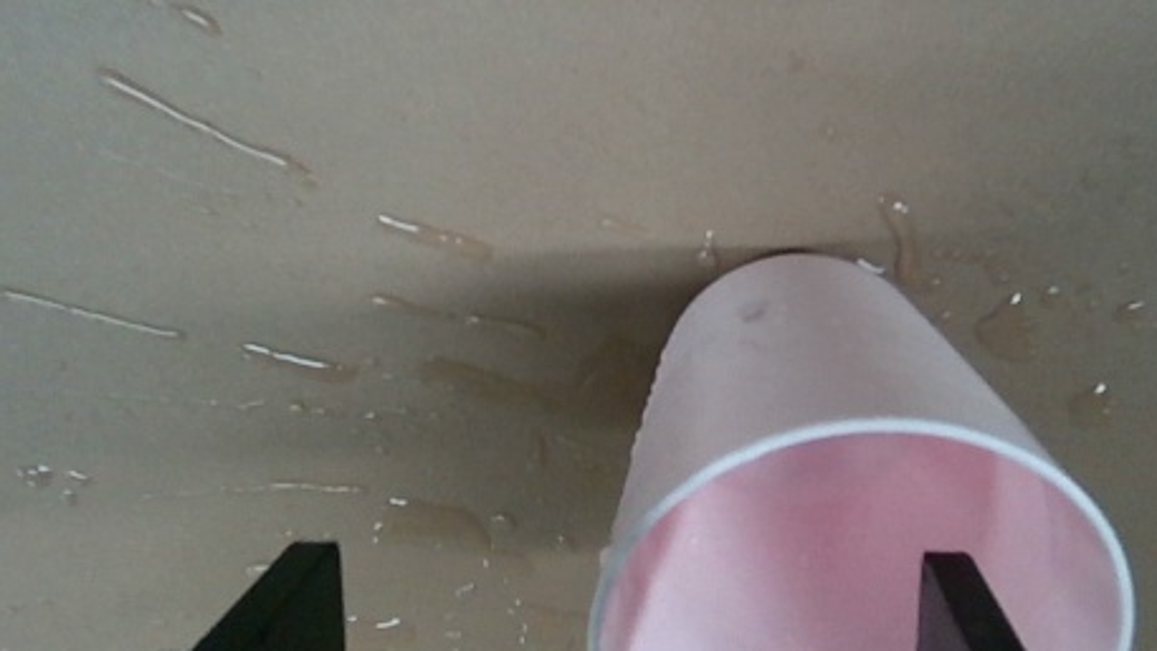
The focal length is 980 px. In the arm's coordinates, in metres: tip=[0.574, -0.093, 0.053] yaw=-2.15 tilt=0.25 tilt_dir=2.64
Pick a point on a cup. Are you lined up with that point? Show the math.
Cup: pixel (755, 601)
Going straight down, the gripper lands at: (632, 604)
Error right in the image: about 0.022 m
Error up in the image: about -0.018 m
Image right, in the arm's axes = (cos(yaw), sin(yaw)) = (cos(-2.15), sin(-2.15)) = (-0.547, -0.837)
Image up, in the arm's axes = (-sin(yaw), cos(yaw)) = (0.837, -0.547)
Move = error right * image right + error up * image up = 0.022 * (-0.547, -0.837) + (-0.018) * (0.837, -0.547) = (-0.027, -0.009) m
Target = tip + move = (0.574, -0.093) + (-0.027, -0.009) = (0.547, -0.102) m
Length of the move = sqrt((-0.027)^2 + (-0.009)^2) = 0.028 m
Lined up (within 0.02 m)? 0.028 >= 0.02, so no
